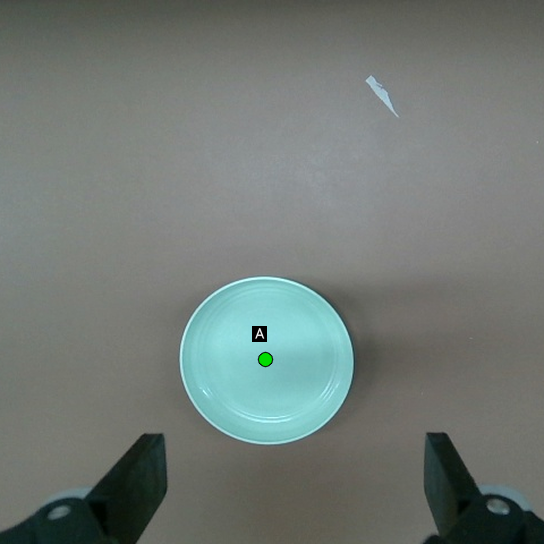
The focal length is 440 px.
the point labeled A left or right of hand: left
